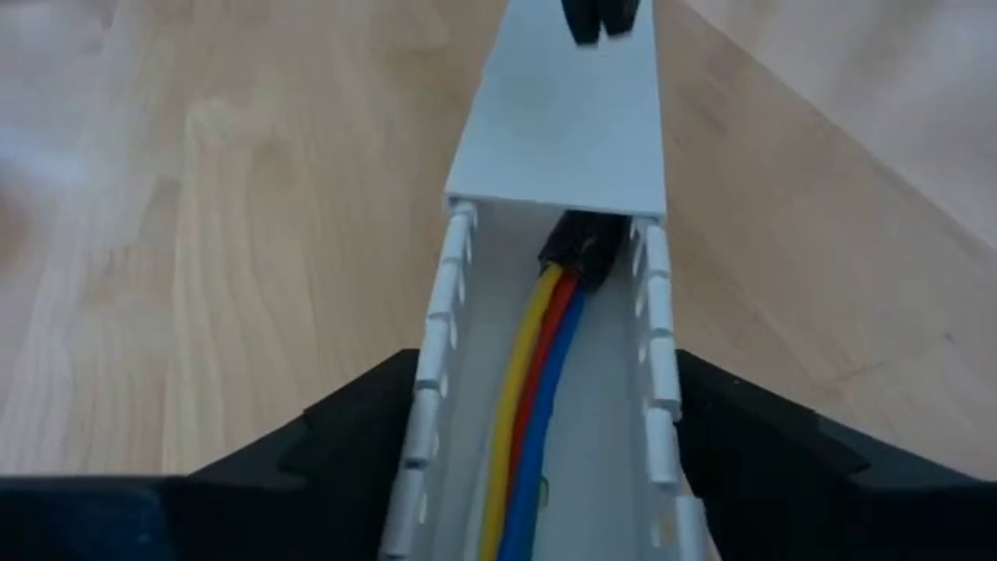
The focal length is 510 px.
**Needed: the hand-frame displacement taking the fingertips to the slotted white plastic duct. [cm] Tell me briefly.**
Estimate: 0.3 cm right, 4.5 cm up and 2.7 cm forward.

